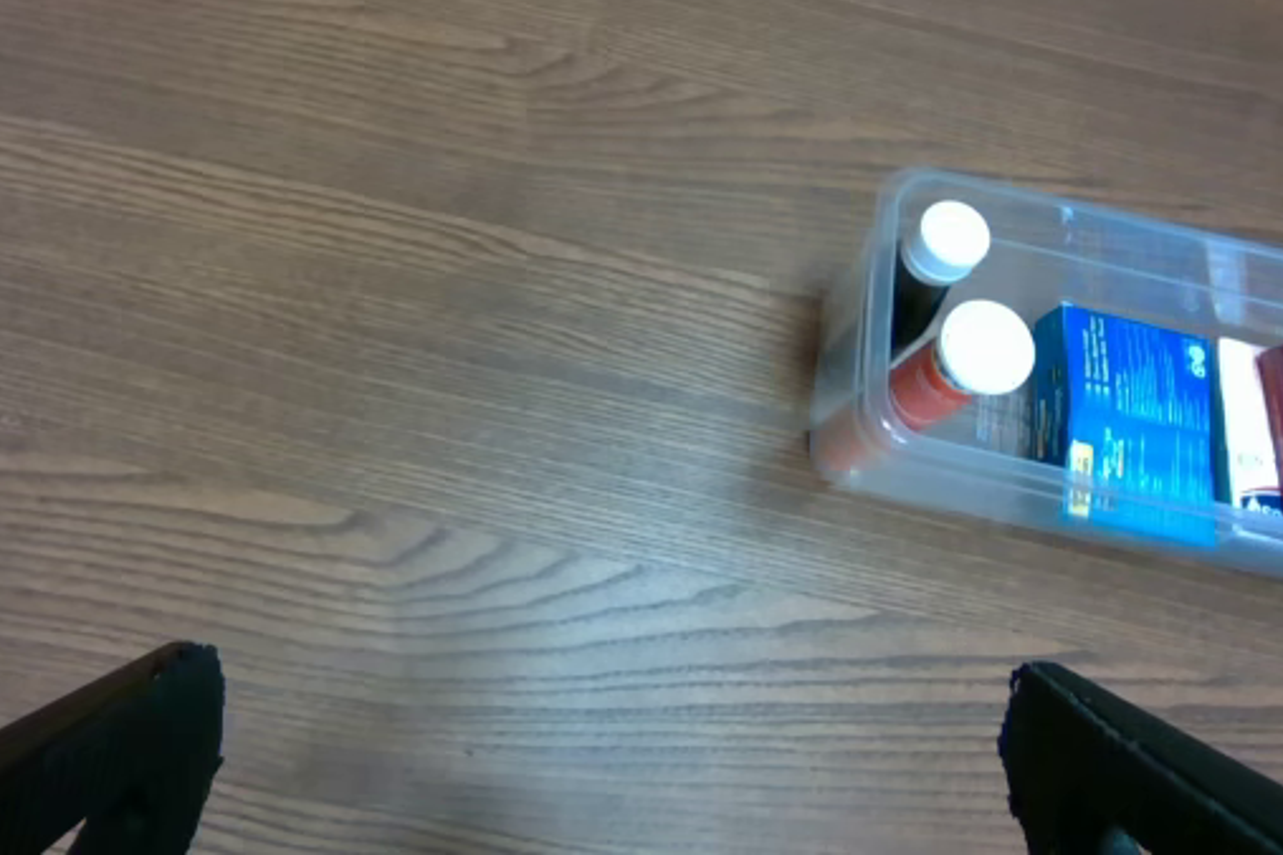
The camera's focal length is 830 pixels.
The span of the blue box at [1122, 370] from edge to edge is 85 millimetres.
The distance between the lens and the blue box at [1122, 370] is 414 millimetres.
